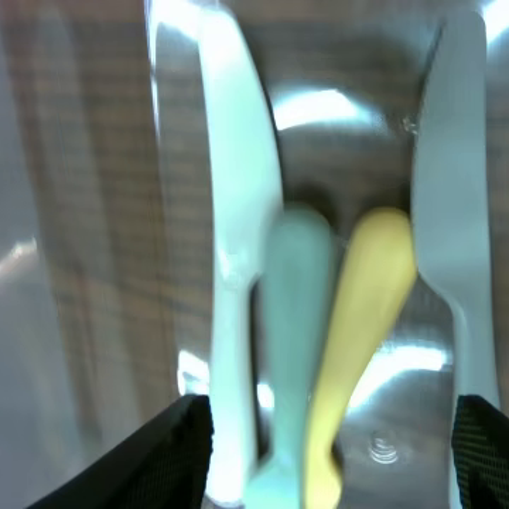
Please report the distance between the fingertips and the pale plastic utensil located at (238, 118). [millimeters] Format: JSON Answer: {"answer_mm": 87}
